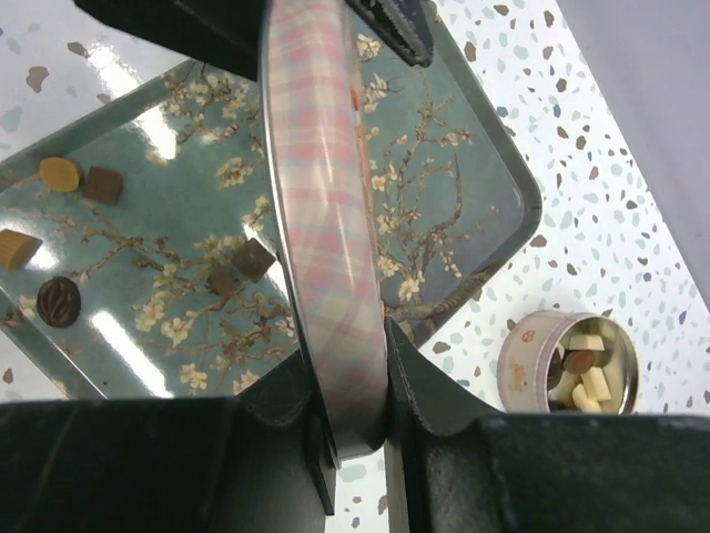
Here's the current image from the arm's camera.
From the camera's viewpoint, the closer of the flowered tray at 521,205 and the point at 22,292 is the point at 22,292.
Between the round tin lid at 323,221 and the small round tin at 565,361, the more distant from the lens is the small round tin.
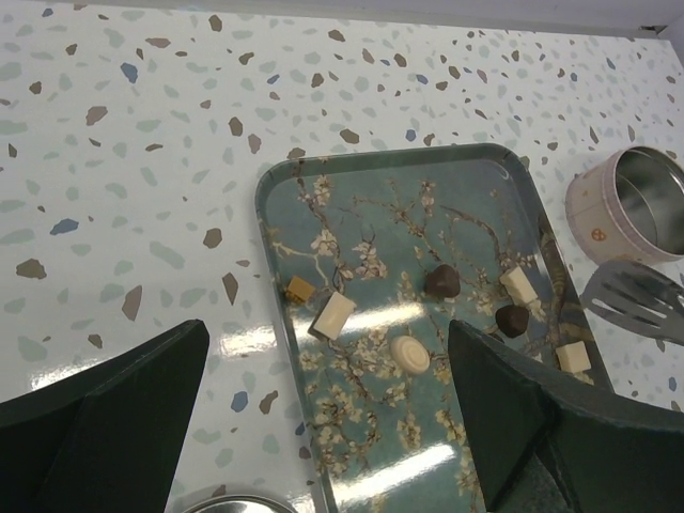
From the camera's viewpoint, the closer of the pink tin at 599,211 and the point at 620,44 is the pink tin at 599,211.
Between the point at 313,59 and the point at 118,483, the more distant from the lens is the point at 313,59.
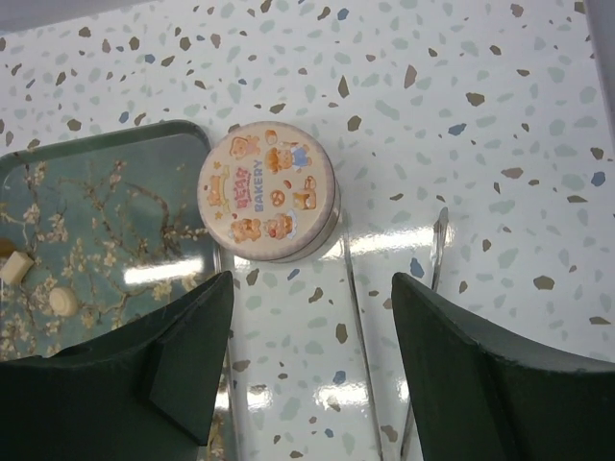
From the camera's viewpoint, the closer of the point at 182,340 and the tin at 268,189 is the point at 182,340.
Between the point at 200,45 and the point at 116,387, the more distant from the lens is the point at 200,45.
